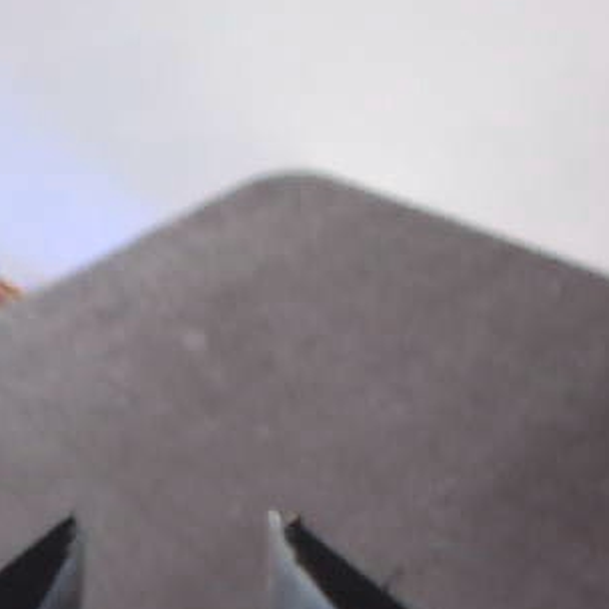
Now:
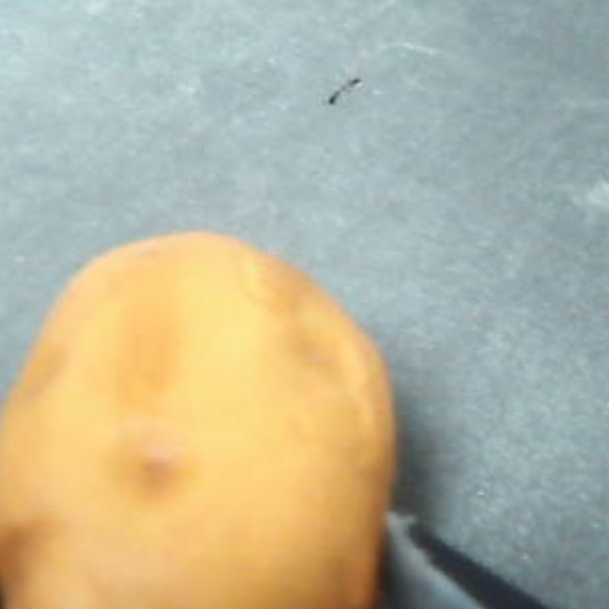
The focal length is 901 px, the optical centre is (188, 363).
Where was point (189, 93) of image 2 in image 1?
hidden
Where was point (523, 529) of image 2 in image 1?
out of view
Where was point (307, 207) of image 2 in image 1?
out of view
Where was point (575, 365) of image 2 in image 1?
out of view
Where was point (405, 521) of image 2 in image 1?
on the gripper
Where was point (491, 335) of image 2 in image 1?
out of view
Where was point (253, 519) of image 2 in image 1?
out of view
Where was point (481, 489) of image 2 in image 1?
out of view
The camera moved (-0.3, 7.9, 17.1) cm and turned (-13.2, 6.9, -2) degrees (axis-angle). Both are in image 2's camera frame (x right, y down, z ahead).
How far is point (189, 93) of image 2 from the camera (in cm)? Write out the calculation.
Match in image 1: hidden, so can't triangulate
Estimated depth: about 25.0 cm
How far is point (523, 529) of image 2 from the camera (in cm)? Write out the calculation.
Match in image 1: out of view, so can't triangulate
Estimated depth: about 16.5 cm
